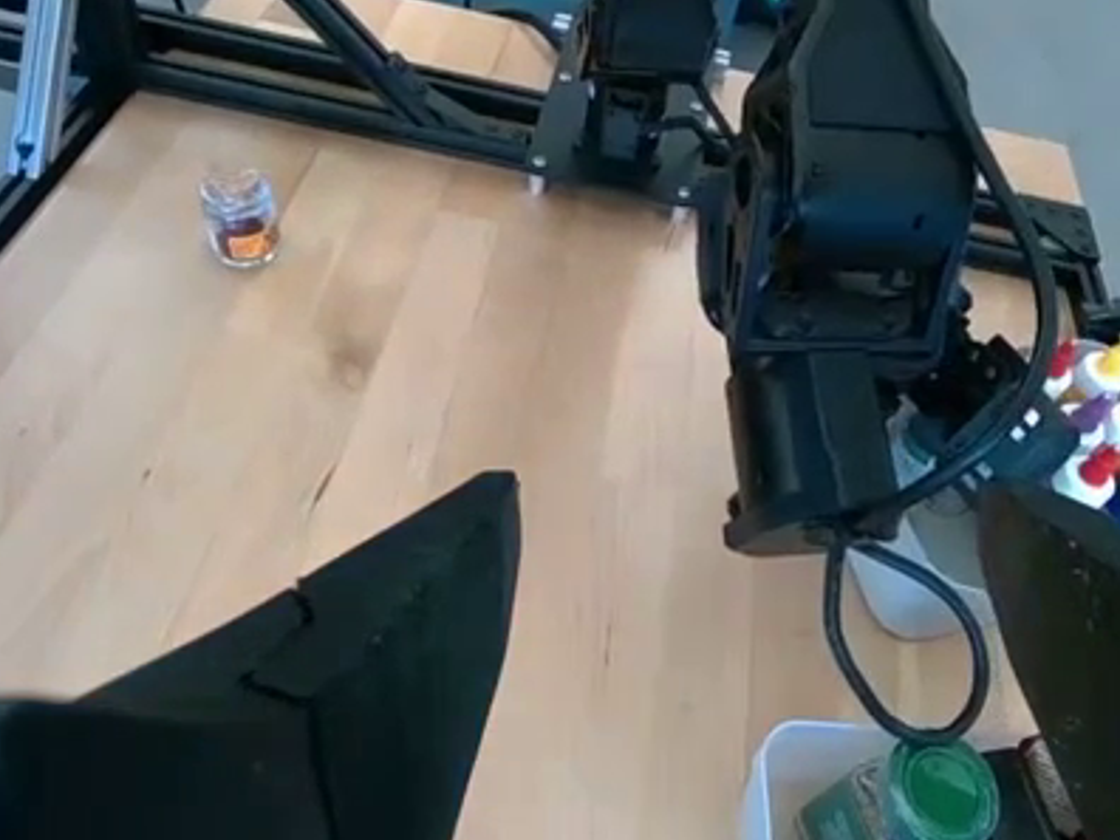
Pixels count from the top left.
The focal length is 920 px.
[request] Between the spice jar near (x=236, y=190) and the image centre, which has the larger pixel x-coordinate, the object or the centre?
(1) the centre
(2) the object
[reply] 1
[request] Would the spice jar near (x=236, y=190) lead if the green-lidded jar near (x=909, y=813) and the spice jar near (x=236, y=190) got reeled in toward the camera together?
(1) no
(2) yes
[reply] 1
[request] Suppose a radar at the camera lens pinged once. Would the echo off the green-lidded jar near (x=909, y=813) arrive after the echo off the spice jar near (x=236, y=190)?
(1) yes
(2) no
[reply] 2
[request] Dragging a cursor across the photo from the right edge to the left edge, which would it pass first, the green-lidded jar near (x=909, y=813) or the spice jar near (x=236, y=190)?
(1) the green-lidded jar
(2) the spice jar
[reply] 1
